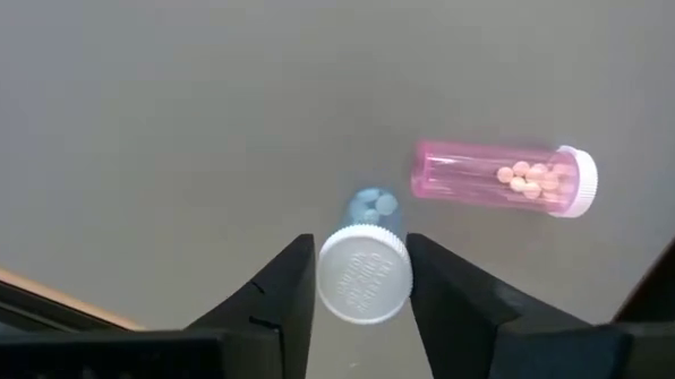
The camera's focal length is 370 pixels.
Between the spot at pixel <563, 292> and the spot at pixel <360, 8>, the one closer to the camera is the spot at pixel <360, 8>.
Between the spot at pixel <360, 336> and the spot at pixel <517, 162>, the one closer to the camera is the spot at pixel <517, 162>.
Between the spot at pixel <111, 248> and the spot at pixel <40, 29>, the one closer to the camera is the spot at pixel <40, 29>.
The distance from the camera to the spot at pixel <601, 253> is 16 cm.
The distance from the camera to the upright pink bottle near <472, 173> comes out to 14 cm.
